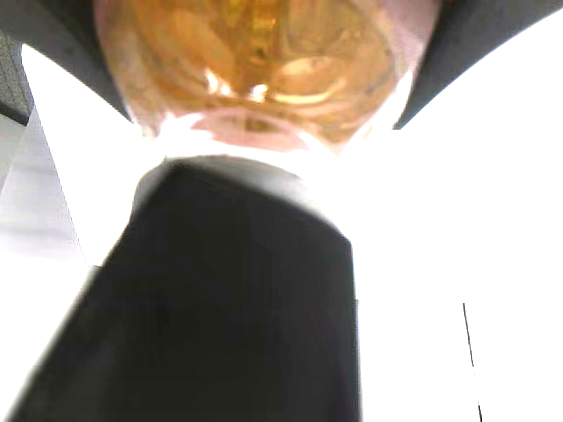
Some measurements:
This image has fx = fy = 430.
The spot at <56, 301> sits 63 centimeters from the camera.
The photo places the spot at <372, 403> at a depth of 68 centimeters.
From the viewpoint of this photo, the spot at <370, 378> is 70 centimeters away.
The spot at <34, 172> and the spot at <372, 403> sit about 66 centimeters from each other.
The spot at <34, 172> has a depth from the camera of 72 centimeters.
